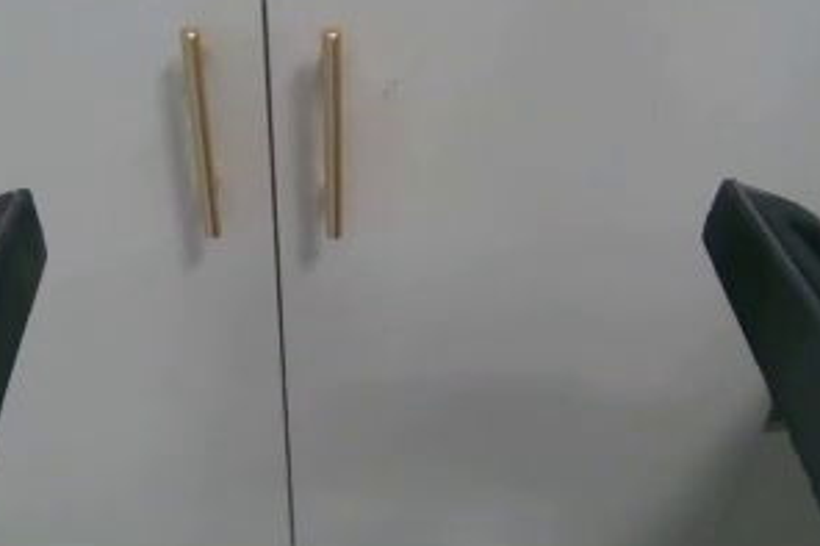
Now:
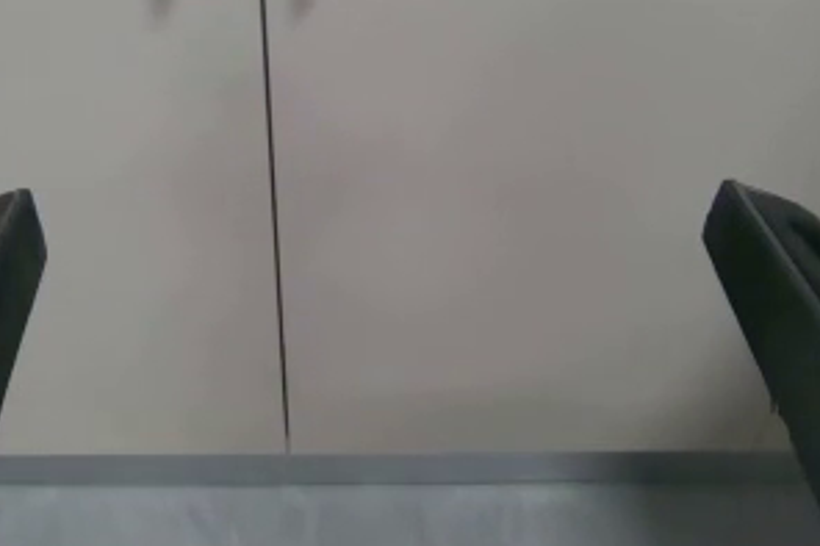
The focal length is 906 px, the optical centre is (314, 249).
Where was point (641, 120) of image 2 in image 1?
[594, 337]
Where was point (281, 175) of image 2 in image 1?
[290, 373]
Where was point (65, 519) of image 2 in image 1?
out of view
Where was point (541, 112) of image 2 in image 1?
[510, 330]
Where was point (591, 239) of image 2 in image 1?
[554, 420]
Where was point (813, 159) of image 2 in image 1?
[741, 365]
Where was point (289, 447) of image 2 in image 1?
out of view
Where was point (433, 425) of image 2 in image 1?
out of view
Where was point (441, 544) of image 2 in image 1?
out of view
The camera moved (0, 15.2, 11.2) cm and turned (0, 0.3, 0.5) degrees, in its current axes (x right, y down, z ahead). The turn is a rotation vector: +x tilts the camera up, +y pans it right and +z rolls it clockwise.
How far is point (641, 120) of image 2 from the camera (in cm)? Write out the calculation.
In image 1: (594, 337)
Lens distortion: small
Corrected for the turn = (594, 337) rotated by (0, -0.3, -0.5) degrees = (590, 334)
Parallax in y = 334 - 120 = 214 px
Pixels from centre = 334 - 249 = 85 px
Depth = (focal length × move down - pixels from centre × move ahead) / parallax = (906 × 15.2 - 85 × 11.2) / 214 = (13771.2 - 952) / 214 = 12819.2 / 214 = 59.9 cm
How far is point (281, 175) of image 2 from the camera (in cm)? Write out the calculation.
In image 1: (290, 373)
Lens distortion: small
Corrected for the turn = (290, 373) rotated by (0, -0.3, -0.5) degrees = (286, 373)
Parallax in y = 373 - 175 = 198 px
Pixels from centre = 373 - 249 = 124 px
Depth = (focal length × move down - pixels from centre × move ahead) / parallax = (906 × 15.2 - 124 × 11.2) / 198 = (13771.2 - 1388.8) / 198 = 12382.4 / 198 = 62.5 cm
